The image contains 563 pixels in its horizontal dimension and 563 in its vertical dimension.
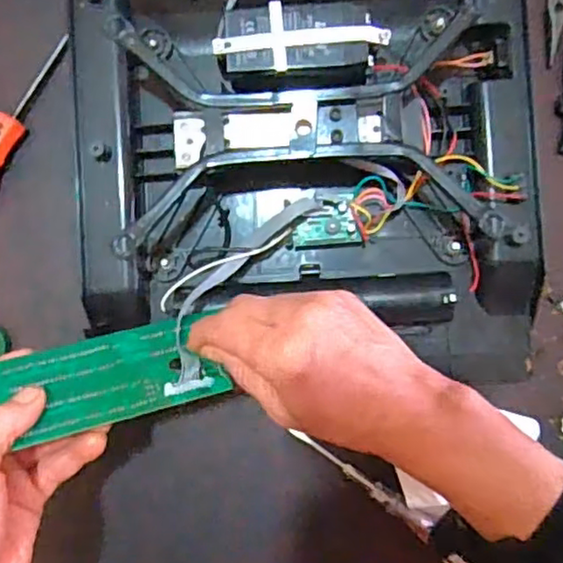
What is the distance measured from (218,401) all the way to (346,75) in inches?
10.72

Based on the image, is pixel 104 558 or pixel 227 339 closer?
pixel 227 339

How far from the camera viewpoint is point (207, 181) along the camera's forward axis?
0.491 meters

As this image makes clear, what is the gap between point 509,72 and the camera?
474 mm

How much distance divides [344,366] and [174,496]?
0.250m

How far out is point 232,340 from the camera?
1.179 feet

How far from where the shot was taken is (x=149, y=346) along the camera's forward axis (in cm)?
41.5

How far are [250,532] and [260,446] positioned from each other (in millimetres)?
69

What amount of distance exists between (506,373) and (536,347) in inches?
1.37

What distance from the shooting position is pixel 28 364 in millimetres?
399

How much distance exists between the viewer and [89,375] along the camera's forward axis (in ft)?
1.297

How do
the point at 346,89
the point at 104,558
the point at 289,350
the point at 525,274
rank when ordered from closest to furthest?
the point at 289,350 → the point at 346,89 → the point at 525,274 → the point at 104,558

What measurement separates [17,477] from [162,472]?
0.512ft

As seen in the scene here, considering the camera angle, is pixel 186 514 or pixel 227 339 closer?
pixel 227 339

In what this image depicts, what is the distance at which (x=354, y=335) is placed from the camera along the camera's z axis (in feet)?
1.161

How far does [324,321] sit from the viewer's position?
0.351 meters

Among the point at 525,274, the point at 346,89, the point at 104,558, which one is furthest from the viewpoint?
the point at 104,558

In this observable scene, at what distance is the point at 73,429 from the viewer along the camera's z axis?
373 millimetres

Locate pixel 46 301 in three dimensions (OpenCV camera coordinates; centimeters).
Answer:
(-18.9, 1.6, 51.9)

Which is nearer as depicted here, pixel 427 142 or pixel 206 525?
pixel 427 142

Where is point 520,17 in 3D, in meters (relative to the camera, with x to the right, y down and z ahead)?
(0.175, -0.193, 0.466)

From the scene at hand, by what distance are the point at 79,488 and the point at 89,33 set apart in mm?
352

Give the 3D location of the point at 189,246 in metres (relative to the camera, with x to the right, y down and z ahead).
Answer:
(-0.072, -0.027, 0.498)
